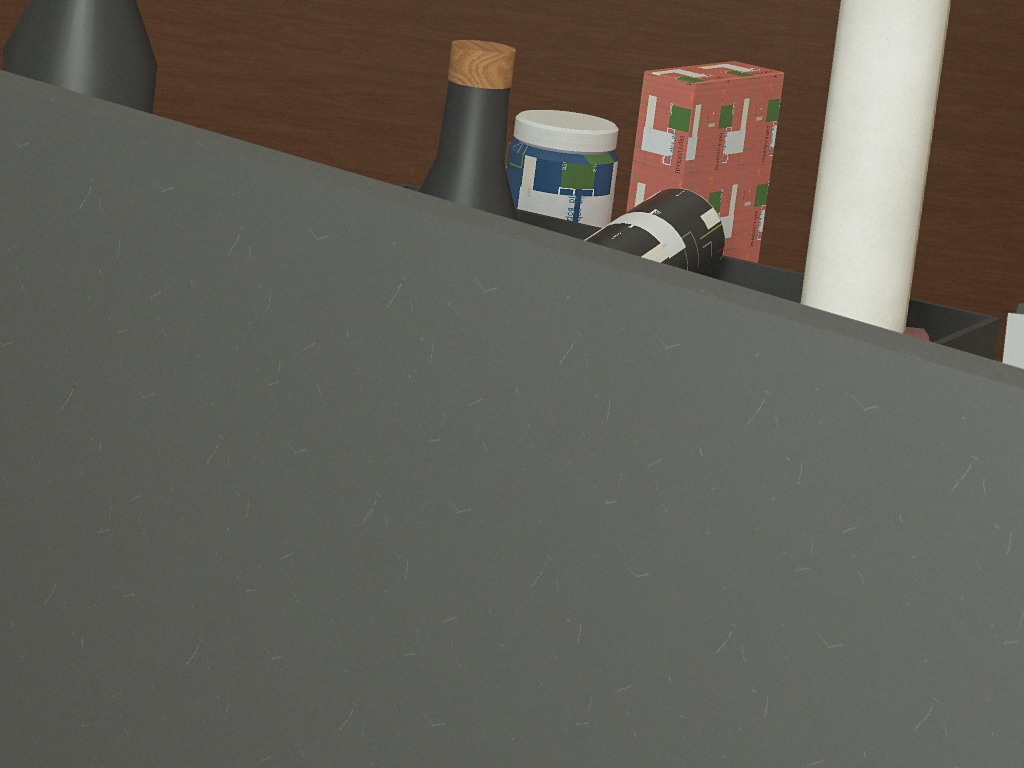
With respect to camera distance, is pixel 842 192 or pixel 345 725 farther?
pixel 842 192

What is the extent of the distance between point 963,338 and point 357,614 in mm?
814

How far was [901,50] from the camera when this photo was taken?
4.831ft

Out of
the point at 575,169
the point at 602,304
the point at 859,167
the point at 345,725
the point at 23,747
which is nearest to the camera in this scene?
the point at 602,304

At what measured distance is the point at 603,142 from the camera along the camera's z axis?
2074mm

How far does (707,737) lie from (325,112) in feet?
12.396

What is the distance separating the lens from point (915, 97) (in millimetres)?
1479

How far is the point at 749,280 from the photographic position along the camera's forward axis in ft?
6.375

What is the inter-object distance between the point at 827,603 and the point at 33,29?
809 millimetres

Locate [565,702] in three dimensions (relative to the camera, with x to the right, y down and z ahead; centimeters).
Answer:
(1.6, 9.5, 102.6)

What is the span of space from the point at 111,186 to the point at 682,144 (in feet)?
2.865

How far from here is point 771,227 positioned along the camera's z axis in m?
4.730

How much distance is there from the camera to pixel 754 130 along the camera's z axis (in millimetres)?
2019

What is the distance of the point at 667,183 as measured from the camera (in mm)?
1976

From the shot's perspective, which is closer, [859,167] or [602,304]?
[602,304]

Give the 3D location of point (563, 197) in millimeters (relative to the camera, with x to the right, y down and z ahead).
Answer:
(31, -113, 2071)

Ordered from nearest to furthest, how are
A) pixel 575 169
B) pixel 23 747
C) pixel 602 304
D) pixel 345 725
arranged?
pixel 602 304 → pixel 345 725 → pixel 23 747 → pixel 575 169

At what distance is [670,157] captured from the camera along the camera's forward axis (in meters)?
1.972

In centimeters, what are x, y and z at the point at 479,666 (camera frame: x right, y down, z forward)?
(-1.0, 8.6, 104.6)

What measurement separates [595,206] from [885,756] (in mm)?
1149

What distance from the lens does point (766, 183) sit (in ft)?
6.710

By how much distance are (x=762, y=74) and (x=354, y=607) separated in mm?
988

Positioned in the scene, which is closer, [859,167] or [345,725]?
[345,725]
